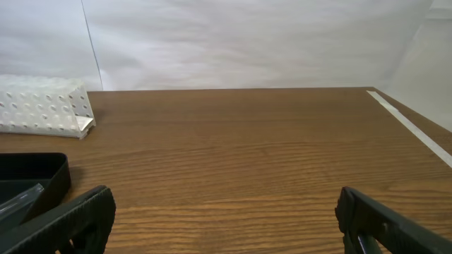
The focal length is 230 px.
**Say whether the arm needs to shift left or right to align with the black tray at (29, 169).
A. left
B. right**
A

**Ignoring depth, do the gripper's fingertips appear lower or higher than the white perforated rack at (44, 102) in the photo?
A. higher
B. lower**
B

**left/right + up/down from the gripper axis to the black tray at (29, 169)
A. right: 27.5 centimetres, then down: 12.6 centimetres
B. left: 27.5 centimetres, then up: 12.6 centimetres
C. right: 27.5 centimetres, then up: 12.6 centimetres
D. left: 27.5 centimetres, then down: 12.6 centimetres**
D

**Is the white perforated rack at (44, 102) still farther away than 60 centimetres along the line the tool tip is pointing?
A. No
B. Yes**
A

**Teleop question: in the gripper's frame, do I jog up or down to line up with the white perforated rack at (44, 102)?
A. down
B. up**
A

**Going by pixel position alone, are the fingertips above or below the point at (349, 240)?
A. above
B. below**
A

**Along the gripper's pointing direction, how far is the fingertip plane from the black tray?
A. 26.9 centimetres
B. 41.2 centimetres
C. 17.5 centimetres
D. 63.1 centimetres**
C

